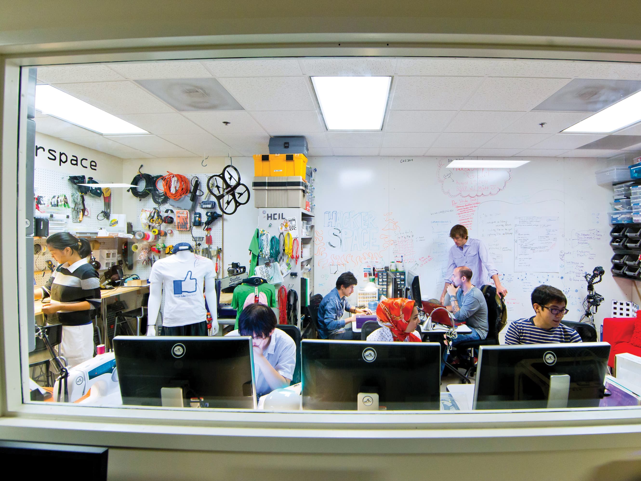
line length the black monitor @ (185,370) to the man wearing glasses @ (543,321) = 6 feet.
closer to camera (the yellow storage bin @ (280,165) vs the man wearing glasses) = The man wearing glasses.
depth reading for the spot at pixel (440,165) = 14 feet.
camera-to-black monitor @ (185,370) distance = 4 feet.
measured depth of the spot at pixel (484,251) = 14 feet.
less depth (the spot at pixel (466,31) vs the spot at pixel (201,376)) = The spot at pixel (466,31).
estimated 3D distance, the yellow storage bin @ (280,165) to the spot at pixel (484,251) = 9 feet.
